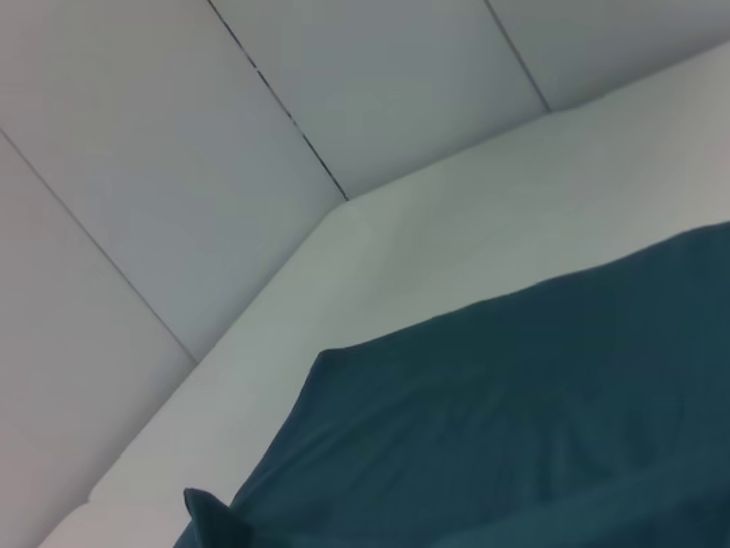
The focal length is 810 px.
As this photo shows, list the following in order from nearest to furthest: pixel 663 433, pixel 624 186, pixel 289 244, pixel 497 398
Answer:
1. pixel 663 433
2. pixel 497 398
3. pixel 624 186
4. pixel 289 244

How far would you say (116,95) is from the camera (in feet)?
3.45

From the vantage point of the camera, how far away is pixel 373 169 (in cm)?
122.7

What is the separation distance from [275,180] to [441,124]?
0.875 feet

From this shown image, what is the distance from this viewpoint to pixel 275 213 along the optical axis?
1.20 meters

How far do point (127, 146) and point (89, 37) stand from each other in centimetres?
14.4

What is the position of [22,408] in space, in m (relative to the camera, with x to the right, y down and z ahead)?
(-0.376, 0.147, 0.901)

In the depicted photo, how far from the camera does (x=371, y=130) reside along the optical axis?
1.18m

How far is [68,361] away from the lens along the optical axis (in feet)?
3.11

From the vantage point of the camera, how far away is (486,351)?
0.62 m

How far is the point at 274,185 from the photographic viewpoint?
1.21 metres

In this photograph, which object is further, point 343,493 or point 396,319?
point 396,319

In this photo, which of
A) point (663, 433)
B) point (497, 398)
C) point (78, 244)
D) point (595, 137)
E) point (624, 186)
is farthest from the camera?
point (78, 244)

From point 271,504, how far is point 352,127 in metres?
0.69

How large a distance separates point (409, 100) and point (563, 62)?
226 mm

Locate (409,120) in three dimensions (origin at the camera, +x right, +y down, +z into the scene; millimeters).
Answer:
(62, -213, 1134)

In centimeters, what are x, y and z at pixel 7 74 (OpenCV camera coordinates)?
(-41.7, -23.3, 95.6)

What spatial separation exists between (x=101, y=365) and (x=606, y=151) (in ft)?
2.03

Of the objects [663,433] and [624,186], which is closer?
[663,433]

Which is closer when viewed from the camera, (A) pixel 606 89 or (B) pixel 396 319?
(B) pixel 396 319

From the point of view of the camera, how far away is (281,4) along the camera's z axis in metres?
1.12

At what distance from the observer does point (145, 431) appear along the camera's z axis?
3.136ft

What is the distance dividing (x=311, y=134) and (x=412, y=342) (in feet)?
2.00
